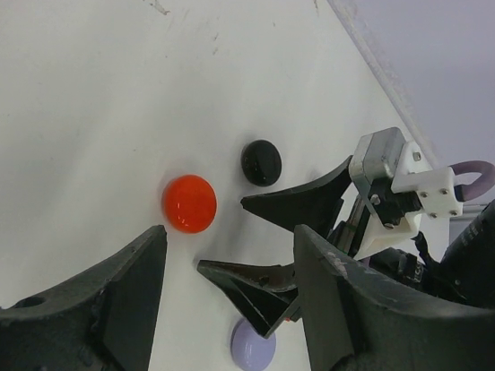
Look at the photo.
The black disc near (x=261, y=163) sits 0.21 m from the gripper's fingertips.
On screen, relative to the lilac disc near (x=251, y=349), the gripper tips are higher.
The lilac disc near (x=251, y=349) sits 0.21 m from the gripper's fingertips.
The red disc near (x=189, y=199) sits 0.14 m from the gripper's fingertips.
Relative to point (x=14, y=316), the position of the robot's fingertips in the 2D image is higher.
